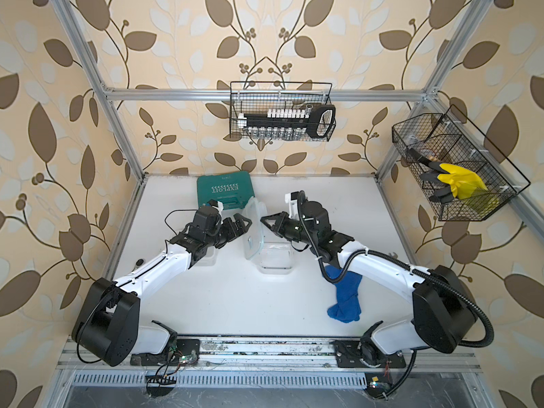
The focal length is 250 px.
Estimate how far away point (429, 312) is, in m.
0.43
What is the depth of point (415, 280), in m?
0.46
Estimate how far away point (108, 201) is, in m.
1.01
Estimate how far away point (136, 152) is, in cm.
117.2
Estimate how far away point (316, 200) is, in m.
1.14
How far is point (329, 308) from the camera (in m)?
0.83
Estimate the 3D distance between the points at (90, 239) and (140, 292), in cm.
56.4
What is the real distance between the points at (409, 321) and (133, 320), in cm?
53.7
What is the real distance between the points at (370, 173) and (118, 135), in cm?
118.7
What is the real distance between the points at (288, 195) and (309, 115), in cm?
28.3
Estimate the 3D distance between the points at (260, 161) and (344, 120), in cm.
40.0
